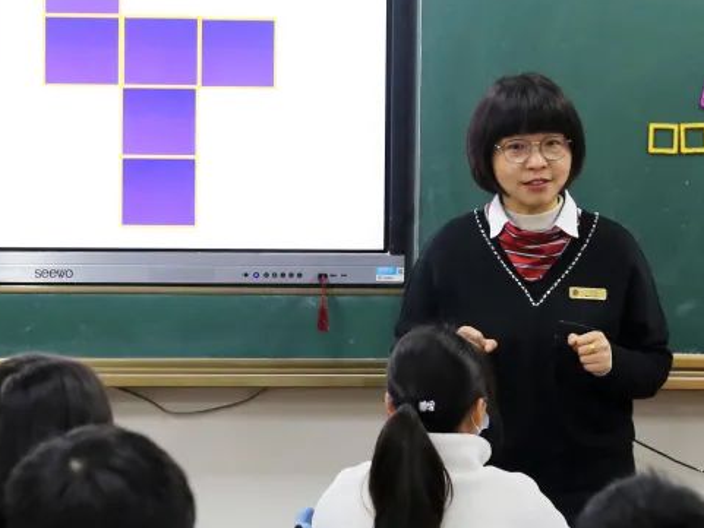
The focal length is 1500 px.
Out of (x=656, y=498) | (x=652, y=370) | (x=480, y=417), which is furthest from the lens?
(x=652, y=370)

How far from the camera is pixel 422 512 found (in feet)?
6.79

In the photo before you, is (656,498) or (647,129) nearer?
(656,498)

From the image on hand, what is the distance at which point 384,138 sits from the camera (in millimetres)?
3538

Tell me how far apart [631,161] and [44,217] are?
1.39 meters

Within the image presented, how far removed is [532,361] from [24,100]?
1326 millimetres

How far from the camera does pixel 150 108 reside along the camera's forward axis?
11.4 feet

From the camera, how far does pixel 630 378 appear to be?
9.73ft

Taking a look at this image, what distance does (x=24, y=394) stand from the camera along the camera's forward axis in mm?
1882

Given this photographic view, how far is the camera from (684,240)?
11.8 ft

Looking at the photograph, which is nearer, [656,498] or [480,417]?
[656,498]

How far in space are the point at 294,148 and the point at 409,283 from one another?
20.9 inches

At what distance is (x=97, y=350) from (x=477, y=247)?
958 millimetres

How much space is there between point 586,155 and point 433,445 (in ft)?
4.96

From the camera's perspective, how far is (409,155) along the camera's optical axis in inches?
139

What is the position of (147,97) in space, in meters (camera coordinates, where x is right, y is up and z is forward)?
(-0.48, 0.39, 3.48)

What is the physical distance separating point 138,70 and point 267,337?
0.69 m

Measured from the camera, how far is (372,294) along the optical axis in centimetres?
352

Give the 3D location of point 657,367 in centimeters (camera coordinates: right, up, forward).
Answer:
(61, -21, 302)

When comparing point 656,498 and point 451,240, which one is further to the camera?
point 451,240

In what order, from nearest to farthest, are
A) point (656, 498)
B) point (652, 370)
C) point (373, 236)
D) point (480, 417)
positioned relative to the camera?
point (656, 498) → point (480, 417) → point (652, 370) → point (373, 236)

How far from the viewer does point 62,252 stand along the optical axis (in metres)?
3.45

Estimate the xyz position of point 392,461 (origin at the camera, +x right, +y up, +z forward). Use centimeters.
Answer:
(6, -28, 211)
